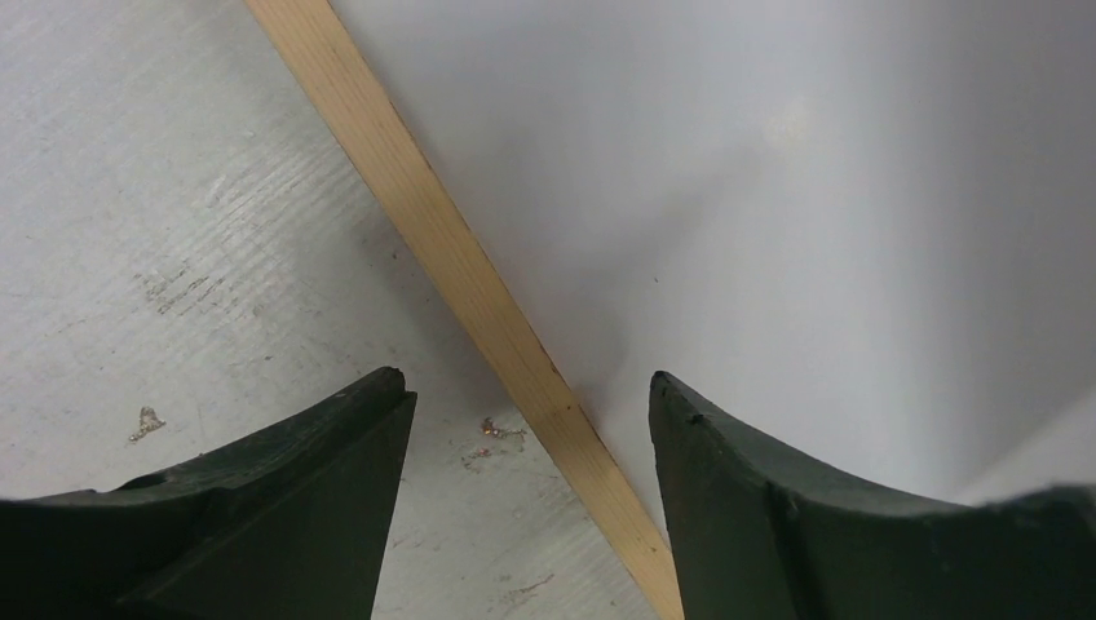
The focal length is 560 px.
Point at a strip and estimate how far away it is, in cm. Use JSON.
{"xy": [309, 38], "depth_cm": 11.9}
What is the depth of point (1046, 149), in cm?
19.1
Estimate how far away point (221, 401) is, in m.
0.15
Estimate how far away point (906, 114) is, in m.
0.17
